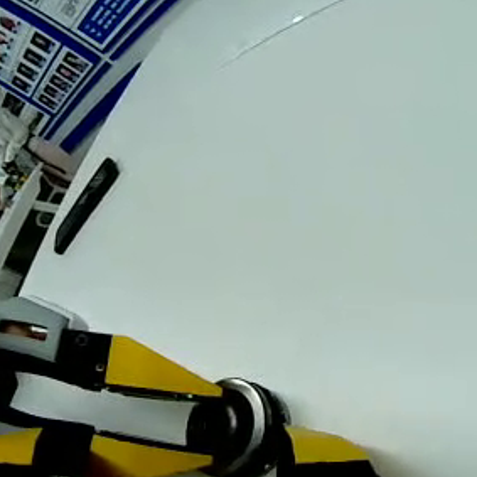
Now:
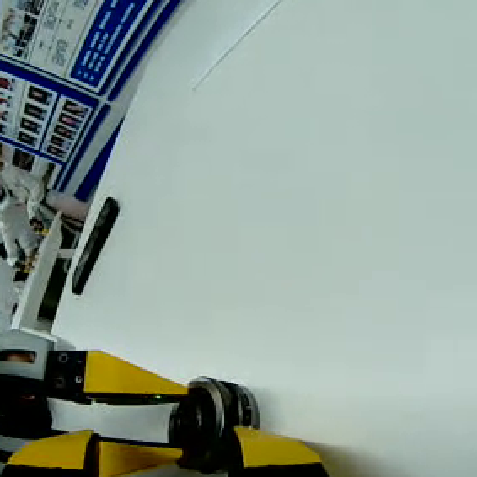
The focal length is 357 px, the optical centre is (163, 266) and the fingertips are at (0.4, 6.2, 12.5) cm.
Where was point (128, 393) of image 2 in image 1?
[157, 389]
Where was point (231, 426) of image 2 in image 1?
[273, 430]
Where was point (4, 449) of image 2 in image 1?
out of view
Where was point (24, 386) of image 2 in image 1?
[27, 365]
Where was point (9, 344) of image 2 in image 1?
[12, 314]
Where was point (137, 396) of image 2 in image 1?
[165, 393]
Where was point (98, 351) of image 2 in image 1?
[124, 337]
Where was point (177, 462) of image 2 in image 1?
[202, 469]
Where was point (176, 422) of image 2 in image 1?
[199, 424]
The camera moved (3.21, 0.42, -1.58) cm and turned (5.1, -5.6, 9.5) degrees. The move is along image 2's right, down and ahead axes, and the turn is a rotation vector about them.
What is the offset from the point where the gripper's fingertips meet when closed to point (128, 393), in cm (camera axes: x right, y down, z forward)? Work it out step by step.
Same point in image 1: (157, 389)
Lens distortion: small
Without the rotation = (157, 389) rotated by (-5.1, 5.6, -9.5) degrees = (216, 423)
Disparity in x = 216 − 128 = 88 px
Pixels from centre = 216 − 163 = 53 px
Depth = (focal length × move right − pixels from centre × move ahead) ÷ disparity = (357 × 3.21 − 53 × (-1.58)) ÷ 88 = (1145.97 − (-83.74)) ÷ 88 = 1229.71 ÷ 88 = 14.0 cm
Right of the camera ≈ -1.4 cm
Down from the camera ≈ 5.3 cm
From the fingertips = (right, down, depth) − fingertips = (-1.4, 5.3, 14.0) − (0.4, 6.2, 12.5) = (-1.8, -0.9, 1.5) cm
Would the fingertips close on that exact spot? maybe
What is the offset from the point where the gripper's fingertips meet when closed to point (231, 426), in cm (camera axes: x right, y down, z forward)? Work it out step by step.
Same point in image 1: (273, 430)
Lens distortion: noticeable, but triangulation still works here
Without the rotation = (273, 430) rotated by (-5.1, 5.6, -9.5) degrees = (350, 452)
Disparity in x = 350 − 231 = 119 px
Pixels from centre = 350 − 163 = 187 px
Depth = (focal length × move right − pixels from centre × move ahead) ÷ disparity = (357 × 3.21 − 187 × (-1.58)) ÷ 119 = (1145.97 − (-295.46)) ÷ 119 = 1441.43 ÷ 119 = 12.1 cm
Right of the camera ≈ 2.5 cm
Down from the camera ≈ 5.9 cm
From the fingertips = (right, down, depth) − fingertips = (2.5, 5.9, 12.1) − (0.4, 6.2, 12.5) = (2.1, -0.3, -0.4) cm
Would the fingertips close on that exact spot? maybe
